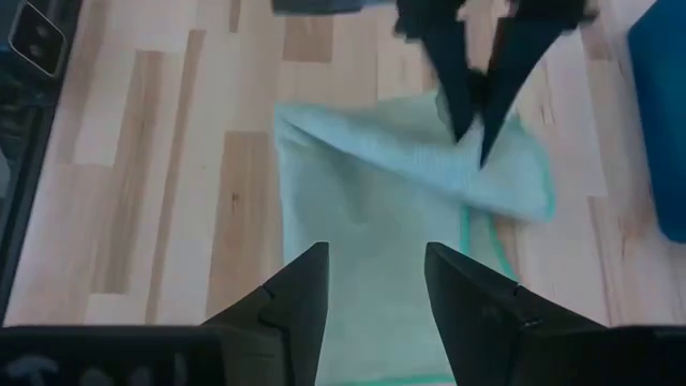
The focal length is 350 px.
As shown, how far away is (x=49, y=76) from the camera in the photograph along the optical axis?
11.01 inches

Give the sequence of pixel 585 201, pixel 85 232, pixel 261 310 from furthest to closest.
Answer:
pixel 585 201
pixel 85 232
pixel 261 310

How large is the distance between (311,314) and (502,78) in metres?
0.133

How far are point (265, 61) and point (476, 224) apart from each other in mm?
241

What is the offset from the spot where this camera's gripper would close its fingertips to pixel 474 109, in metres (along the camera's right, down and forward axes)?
(0.052, -0.059, 0.057)

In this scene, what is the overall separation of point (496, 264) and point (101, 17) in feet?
1.368

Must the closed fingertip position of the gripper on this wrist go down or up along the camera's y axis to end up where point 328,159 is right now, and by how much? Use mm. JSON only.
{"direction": "up", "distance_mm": 50}

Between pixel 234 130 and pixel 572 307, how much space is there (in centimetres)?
32.7

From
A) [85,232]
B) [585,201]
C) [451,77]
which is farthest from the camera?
[585,201]

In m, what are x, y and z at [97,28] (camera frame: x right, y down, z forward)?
(-0.225, -0.151, 0.311)

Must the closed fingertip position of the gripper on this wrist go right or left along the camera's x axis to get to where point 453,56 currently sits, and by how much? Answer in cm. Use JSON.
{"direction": "right", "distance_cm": 3.7}

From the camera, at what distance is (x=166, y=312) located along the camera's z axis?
0.855 feet

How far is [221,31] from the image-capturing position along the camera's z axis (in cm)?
32.3

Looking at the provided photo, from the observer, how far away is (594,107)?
0.343m

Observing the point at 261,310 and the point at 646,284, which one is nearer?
the point at 261,310

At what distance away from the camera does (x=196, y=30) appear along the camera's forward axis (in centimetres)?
32.1

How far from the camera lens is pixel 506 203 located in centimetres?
29.3

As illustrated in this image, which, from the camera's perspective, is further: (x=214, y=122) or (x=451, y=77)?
(x=214, y=122)

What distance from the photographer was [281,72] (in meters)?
0.319

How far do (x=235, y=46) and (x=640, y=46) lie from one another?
0.405 m

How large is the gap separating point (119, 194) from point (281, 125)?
143mm

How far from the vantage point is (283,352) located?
5.6cm

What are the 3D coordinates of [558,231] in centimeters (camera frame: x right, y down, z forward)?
(19.1, 3.2, 30.7)

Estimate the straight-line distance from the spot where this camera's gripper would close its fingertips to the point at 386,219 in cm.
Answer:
18.7

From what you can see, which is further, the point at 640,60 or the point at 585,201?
the point at 640,60

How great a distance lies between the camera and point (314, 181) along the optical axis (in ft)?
0.964

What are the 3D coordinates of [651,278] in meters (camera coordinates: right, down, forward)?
(0.272, 0.074, 0.305)
